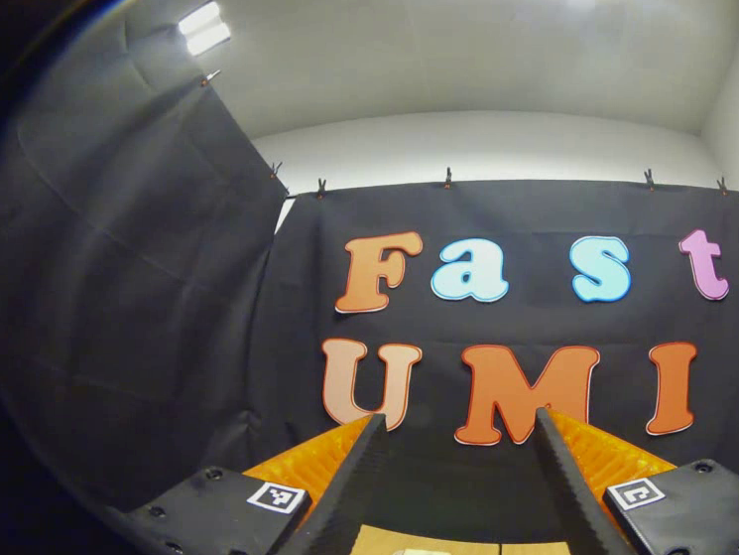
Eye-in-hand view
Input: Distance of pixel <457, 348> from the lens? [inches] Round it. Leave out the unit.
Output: 29
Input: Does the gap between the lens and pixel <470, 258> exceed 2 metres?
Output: no
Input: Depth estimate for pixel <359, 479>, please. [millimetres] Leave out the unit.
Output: 103
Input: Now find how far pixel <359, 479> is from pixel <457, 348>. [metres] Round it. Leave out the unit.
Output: 0.67
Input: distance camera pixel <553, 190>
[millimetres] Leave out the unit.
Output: 872
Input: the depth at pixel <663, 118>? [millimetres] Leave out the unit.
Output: 1304
